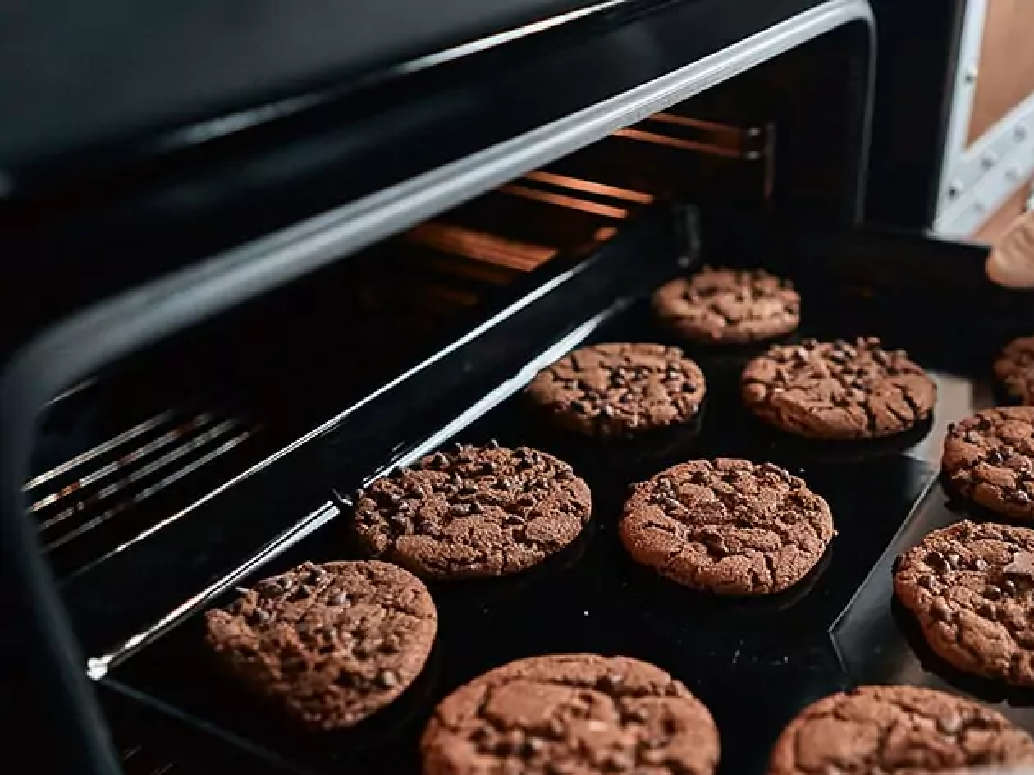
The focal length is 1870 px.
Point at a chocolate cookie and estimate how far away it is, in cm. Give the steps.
Pixel: (568, 749)
Endpoints: (424, 765), (716, 733)
Size in the image = √((716 − 424)² + (765 − 733)²) = 294 px
Real size ≈ 8.3 cm
Depth = focal length × real size ÷ size in the image = 1870 × 8.3 ÷ 294 = 52.8 cm
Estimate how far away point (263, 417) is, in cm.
70.0
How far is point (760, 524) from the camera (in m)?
0.640
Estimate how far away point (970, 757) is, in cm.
52.2
